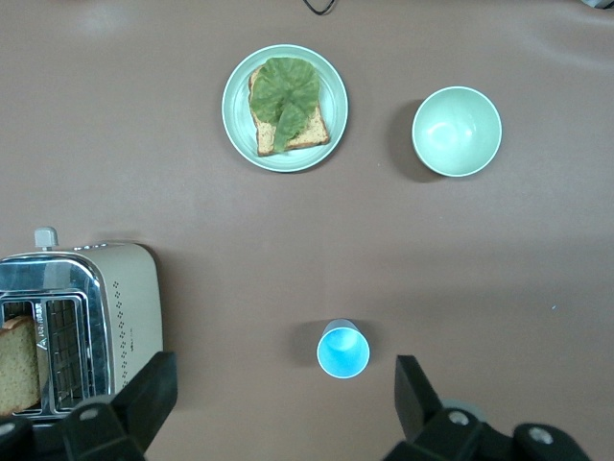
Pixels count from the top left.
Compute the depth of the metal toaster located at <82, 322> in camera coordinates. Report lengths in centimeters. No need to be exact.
about 45 centimeters
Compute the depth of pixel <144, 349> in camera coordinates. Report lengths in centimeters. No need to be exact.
about 54 centimeters
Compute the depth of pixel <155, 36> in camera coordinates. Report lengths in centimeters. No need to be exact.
about 61 centimeters
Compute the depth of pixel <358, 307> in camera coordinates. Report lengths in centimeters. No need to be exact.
about 63 centimeters
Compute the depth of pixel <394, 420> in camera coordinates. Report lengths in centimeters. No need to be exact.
about 64 centimeters
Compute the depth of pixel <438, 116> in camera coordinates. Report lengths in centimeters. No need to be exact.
about 59 centimeters
